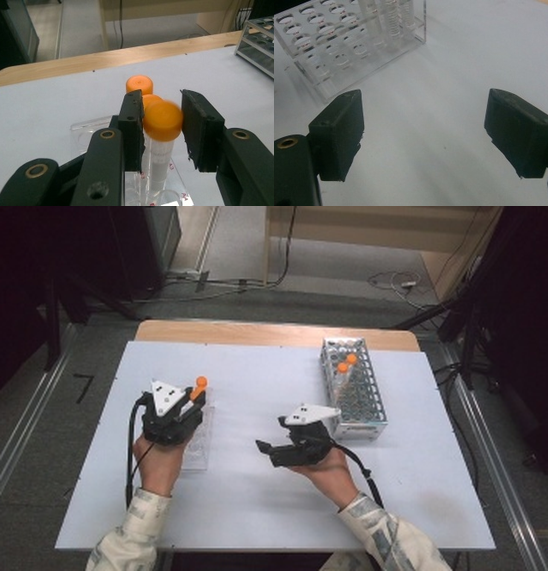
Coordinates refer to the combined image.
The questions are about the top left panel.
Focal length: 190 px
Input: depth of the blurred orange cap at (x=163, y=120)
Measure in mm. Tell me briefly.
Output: Estimated at 95 millimetres.
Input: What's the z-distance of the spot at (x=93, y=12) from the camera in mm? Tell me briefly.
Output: 2574 millimetres.
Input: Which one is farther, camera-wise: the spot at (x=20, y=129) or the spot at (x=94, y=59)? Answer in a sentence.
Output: It would be the spot at (x=94, y=59).
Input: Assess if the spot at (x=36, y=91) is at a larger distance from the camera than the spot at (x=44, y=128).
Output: yes
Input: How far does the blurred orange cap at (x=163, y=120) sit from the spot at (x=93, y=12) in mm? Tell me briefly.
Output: Approximately 2848 millimetres.
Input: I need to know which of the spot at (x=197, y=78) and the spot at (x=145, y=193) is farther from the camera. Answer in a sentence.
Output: My answer is the spot at (x=197, y=78).
